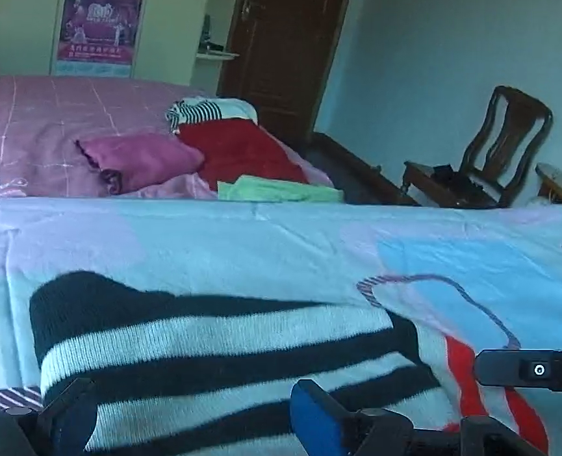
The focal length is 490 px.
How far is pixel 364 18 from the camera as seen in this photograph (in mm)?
3234

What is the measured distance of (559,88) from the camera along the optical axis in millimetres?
2071

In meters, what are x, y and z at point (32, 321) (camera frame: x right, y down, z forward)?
(-0.116, 0.043, 0.205)

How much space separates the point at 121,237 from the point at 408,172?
216.1 centimetres

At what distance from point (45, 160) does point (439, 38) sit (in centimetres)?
249.6

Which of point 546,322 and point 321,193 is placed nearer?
point 546,322

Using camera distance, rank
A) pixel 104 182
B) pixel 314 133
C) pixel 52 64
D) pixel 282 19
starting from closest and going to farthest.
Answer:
pixel 104 182 → pixel 52 64 → pixel 282 19 → pixel 314 133

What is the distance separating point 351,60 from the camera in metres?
3.374

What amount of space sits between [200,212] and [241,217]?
0.119 ft

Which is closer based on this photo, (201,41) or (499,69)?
(499,69)

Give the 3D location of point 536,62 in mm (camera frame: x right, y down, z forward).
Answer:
(1340, -863, 2161)

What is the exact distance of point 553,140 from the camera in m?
2.123

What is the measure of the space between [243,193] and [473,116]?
1.956 meters

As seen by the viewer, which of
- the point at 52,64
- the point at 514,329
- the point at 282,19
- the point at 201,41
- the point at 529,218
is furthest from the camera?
the point at 282,19

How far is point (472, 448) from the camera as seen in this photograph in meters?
0.081

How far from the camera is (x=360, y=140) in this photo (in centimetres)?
334.5

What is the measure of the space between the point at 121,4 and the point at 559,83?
86.26 inches

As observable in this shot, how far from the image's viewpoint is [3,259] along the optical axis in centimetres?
27.7

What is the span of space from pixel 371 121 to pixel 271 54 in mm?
806

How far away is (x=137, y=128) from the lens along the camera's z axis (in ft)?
4.322

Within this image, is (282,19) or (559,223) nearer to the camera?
(559,223)

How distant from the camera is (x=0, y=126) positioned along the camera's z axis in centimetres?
108.6

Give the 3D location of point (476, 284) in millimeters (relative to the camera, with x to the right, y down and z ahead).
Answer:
(189, 50, 440)
